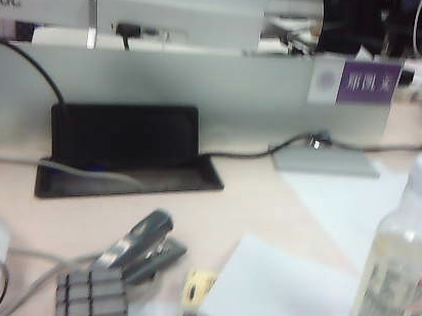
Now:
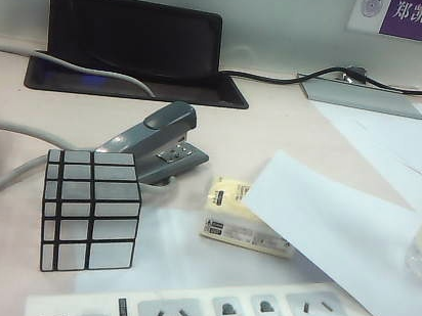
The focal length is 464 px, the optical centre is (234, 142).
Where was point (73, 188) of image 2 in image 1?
[76, 306]
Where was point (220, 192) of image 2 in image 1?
[193, 287]
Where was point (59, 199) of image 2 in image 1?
out of view
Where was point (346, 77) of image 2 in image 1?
[313, 141]
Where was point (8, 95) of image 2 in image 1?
[23, 209]
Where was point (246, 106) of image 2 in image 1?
[222, 188]
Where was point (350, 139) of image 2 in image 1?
[312, 209]
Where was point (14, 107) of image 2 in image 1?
[28, 220]
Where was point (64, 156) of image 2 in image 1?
[68, 280]
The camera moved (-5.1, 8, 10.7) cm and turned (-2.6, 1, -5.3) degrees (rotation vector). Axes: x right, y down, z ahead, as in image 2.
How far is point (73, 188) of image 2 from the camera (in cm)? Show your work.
Same point in image 1: (76, 306)
Lens distortion: small
Corrected for the turn = (76, 306) rotated by (2.6, -1, 5.3) degrees = (56, 268)
Shift in y = 268 − 188 = 80 px
Pixels from centre = 268 − 142 = 126 px
Depth = (focal length × move down − pixels from centre × move ahead) ÷ shift = (464 × 8 − 126 × 10.7) ÷ 80 = (3712 − 1348.2) ÷ 80 = 2363.8 ÷ 80 = 29.5 cm
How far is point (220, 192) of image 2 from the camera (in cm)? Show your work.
Same point in image 1: (193, 287)
Lens distortion: small
Corrected for the turn = (193, 287) rotated by (2.6, -1, 5.3) degrees = (173, 260)
Shift in y = 260 − 192 = 68 px
Pixels from centre = 260 − 142 = 118 px
Depth = (focal length × move down − pixels from centre × move ahead) ÷ shift = (464 × 8 − 118 × 10.7) ÷ 68 = (3712 − 1262.6) ÷ 68 = 2449.4 ÷ 68 = 36.0 cm
